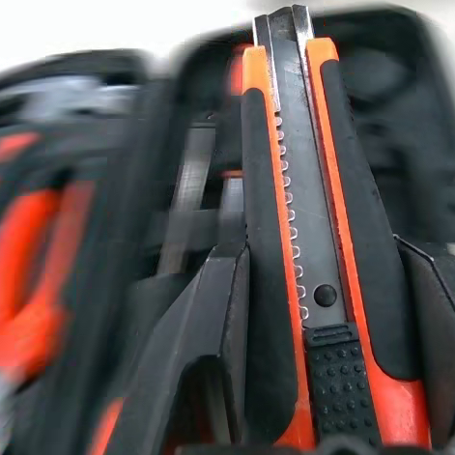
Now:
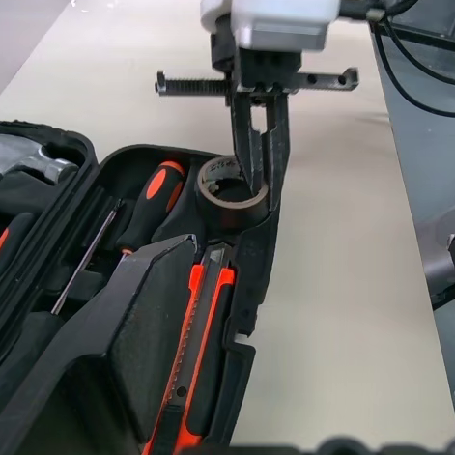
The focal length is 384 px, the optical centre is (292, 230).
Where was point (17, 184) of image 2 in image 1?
[70, 130]
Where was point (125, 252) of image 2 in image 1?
[226, 175]
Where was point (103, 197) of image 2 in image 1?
[178, 116]
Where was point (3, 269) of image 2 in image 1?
[82, 233]
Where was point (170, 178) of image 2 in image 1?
hidden
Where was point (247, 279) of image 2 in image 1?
[426, 164]
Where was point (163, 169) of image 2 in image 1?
hidden
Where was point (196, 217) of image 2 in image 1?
hidden
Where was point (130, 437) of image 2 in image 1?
on the gripper
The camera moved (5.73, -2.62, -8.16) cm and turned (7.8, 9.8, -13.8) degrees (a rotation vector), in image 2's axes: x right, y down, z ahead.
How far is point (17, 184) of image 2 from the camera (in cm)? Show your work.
Same point in image 1: (70, 130)
Lens distortion: small
Without the rotation = (70, 130) rotated by (-7.8, -9.8, 13.8) degrees = (11, 114)
Disparity in y = 114 - 184 = -70 px
Pixels from centre = 114 - 230 = -116 px
Depth = (focal length * move down - pixels from centre * move ahead) / disparity = (384 * (-2.62) - (-116) * (-8.16)) / (-70) = (-1006.08 - 946.56) / (-70) = -1952.64 / (-70) = 27.9 cm
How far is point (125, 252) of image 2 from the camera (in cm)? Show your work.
Same point in image 1: (226, 175)
Lens distortion: small
Without the rotation = (226, 175) rotated by (-7.8, -9.8, 13.8) degrees = (167, 203)
Disparity in y = 203 - 252 = -49 px
Pixels from centre = 203 - 230 = -27 px
Depth = (focal length * move down - pixels from centre * move ahead) / disparity = (384 * (-2.62) - (-27) * (-8.16)) / (-49) = (-1006.08 - 220.32) / (-49) = -1226.4 / (-49) = 25.0 cm
